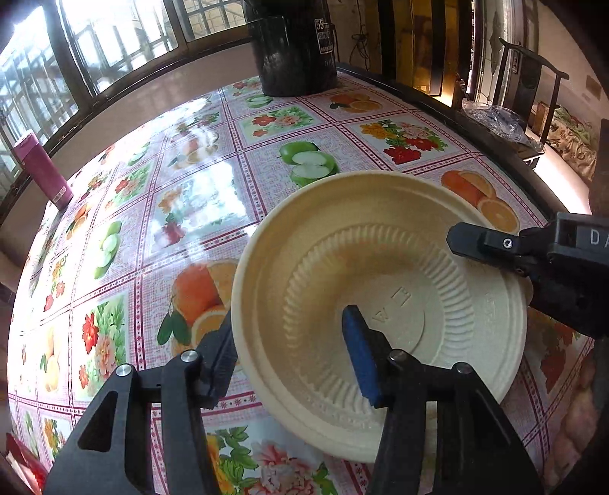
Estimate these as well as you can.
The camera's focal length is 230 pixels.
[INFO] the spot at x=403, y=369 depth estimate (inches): 2.6
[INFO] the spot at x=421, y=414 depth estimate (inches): 1.8
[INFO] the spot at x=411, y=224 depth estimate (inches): 5.0
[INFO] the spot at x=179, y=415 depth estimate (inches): 1.9
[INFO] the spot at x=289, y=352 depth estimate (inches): 4.1
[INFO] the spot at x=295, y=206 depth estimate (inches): 4.8
